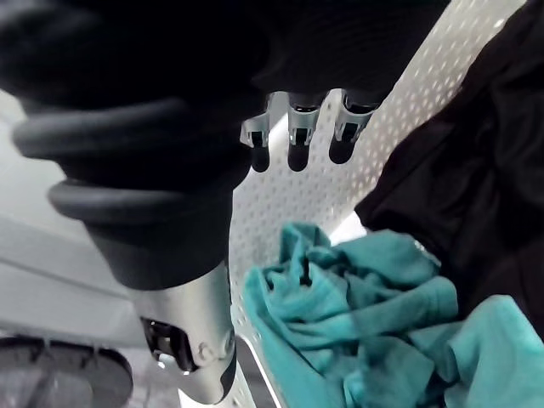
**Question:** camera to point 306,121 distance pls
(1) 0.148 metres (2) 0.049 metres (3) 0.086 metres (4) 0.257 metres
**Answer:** 1

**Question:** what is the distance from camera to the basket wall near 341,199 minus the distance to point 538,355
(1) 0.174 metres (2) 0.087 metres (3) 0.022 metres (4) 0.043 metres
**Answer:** 1

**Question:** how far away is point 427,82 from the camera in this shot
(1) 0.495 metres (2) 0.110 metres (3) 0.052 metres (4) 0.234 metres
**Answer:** 4

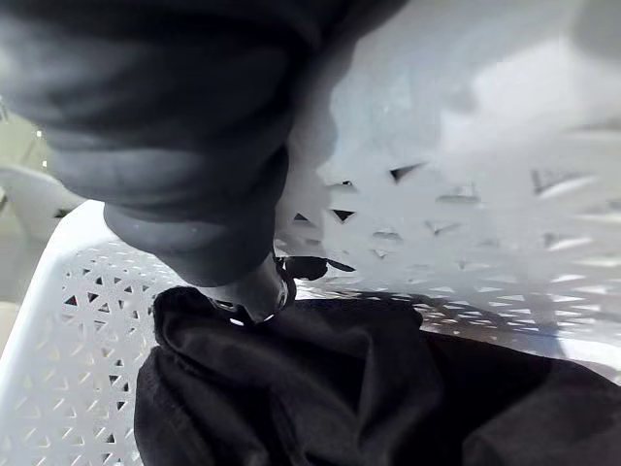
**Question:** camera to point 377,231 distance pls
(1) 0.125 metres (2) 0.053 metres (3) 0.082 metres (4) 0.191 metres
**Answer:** 3

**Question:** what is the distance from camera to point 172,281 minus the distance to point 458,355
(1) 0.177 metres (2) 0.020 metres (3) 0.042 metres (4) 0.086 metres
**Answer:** 4

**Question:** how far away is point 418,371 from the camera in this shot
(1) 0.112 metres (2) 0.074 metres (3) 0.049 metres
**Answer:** 1

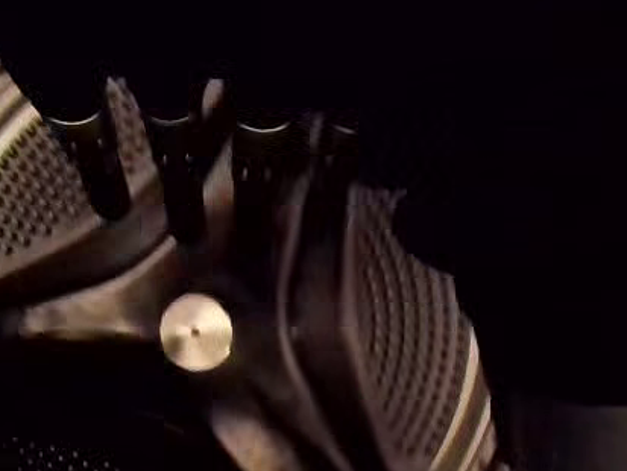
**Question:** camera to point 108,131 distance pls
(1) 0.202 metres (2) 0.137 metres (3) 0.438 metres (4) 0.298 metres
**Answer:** 2

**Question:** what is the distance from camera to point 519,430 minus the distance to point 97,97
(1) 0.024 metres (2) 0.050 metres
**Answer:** 1

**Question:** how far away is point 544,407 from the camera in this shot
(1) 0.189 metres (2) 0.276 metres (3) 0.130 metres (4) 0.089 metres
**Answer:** 3

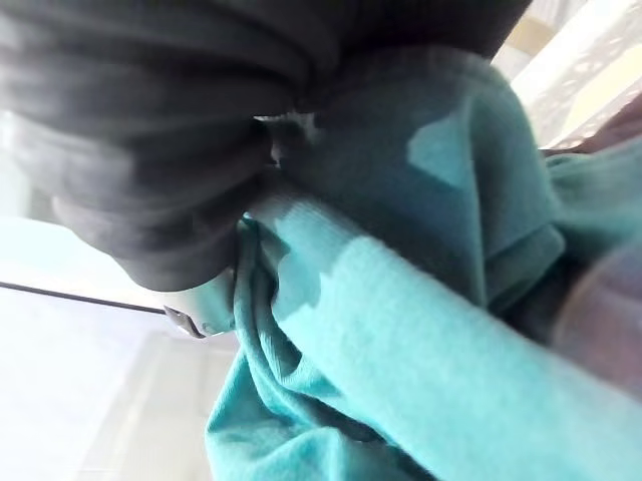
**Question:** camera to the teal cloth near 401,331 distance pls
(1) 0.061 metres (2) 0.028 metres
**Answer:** 1

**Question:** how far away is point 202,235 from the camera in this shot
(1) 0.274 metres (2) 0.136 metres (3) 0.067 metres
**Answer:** 3

